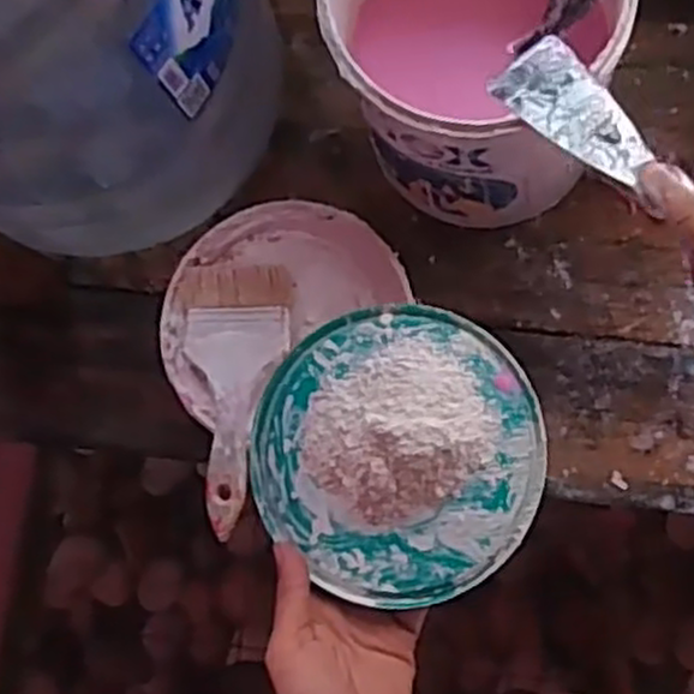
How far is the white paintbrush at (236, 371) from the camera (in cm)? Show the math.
Edge pixels: (227, 263), (227, 541)
Physical size across the view ≈ 19.7 cm
Size in the image = 541 - 263 = 278 px
Focal length ≈ 890 px
Depth = focal length × physical size / size in the image = 890 × 19.7 / 278 = 63.1 cm
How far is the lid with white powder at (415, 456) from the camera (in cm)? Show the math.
Edge pixels: (398, 304), (398, 610)
Physical size across the view ≈ 16.4 cm
Size in the image = 610 - 304 = 306 px
Depth = focal length × physical size / size in the image = 890 × 16.4 / 306 = 47.7 cm
